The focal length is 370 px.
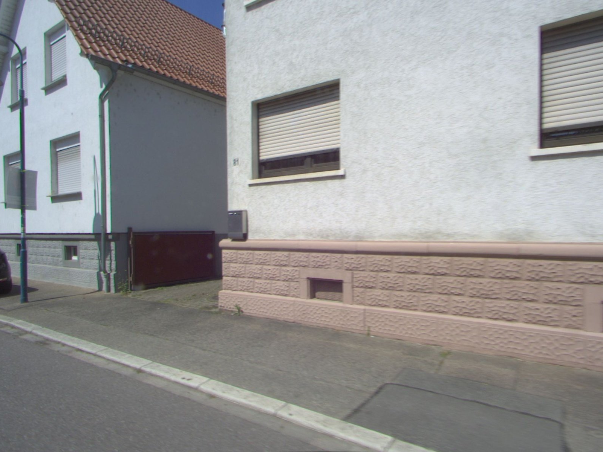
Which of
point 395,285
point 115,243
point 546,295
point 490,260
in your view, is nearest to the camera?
point 546,295

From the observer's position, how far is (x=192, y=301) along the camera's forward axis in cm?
779

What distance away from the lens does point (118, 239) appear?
8.97 meters

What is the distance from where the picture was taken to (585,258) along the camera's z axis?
141 inches

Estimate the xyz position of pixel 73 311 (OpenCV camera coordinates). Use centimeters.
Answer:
(-422, 154, 712)

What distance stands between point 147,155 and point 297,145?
17.1 feet

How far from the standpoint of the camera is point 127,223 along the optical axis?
9.15 metres

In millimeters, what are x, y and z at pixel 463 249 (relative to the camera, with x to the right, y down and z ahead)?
(1932, 273, 4288)

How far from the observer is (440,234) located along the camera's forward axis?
14.8 ft

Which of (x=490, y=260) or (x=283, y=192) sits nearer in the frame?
(x=490, y=260)

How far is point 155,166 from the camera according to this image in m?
9.72

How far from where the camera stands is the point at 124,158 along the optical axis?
9.09 m

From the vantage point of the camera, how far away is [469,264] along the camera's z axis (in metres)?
4.25

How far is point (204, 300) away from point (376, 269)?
441cm

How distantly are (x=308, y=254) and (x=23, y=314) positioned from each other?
548 cm

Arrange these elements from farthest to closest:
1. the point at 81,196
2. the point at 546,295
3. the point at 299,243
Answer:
the point at 81,196 > the point at 299,243 > the point at 546,295

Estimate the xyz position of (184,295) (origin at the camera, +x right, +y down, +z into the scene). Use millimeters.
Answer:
(-2579, 1489, 8340)

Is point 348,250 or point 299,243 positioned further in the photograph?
point 299,243

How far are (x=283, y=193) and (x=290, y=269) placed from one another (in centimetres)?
117

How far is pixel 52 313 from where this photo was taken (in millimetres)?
6999

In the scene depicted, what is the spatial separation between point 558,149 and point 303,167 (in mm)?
3487

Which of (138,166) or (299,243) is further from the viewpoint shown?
(138,166)

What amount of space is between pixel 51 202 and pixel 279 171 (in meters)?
8.01
